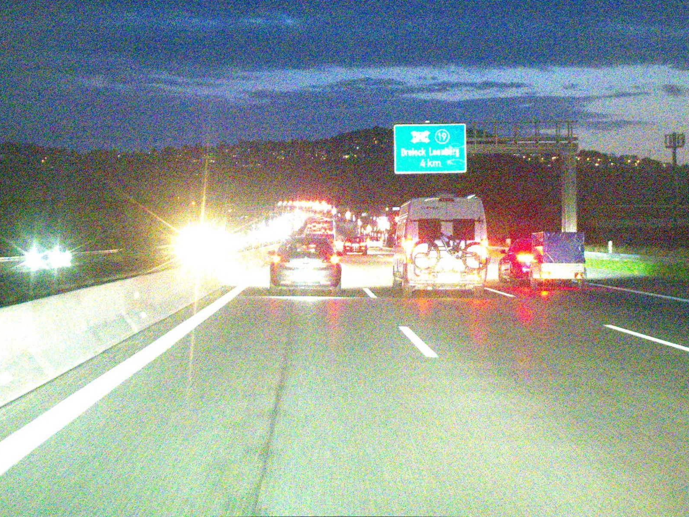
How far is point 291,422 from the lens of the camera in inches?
482

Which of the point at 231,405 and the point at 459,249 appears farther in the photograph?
the point at 459,249

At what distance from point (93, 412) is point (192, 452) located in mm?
2383

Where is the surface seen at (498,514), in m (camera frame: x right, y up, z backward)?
(0.85, -1.41, -8.19)

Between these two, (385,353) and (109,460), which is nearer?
(109,460)

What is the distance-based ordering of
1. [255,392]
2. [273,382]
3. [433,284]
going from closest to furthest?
[255,392], [273,382], [433,284]

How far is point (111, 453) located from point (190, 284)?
67.8ft

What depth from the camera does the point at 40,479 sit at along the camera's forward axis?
30.1ft

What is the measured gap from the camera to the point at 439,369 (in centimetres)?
1714

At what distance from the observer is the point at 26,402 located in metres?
13.0

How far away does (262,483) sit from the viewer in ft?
30.0

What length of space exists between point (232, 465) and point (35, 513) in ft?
6.45

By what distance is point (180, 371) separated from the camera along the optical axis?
652 inches

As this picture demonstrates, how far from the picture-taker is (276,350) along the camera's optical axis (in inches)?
781

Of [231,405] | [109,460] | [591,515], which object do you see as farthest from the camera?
[231,405]

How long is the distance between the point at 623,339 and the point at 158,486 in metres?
14.4

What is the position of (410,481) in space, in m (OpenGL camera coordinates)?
(0.42, -1.39, -9.27)

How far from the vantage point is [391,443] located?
11.0 meters

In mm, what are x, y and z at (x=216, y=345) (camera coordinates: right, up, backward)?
(-1783, -1200, -20550)

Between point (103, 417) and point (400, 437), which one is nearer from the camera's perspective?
point (400, 437)

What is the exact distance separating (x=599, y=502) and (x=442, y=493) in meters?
0.92

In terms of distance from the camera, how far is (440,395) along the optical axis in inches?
564

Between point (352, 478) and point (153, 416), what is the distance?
346 cm
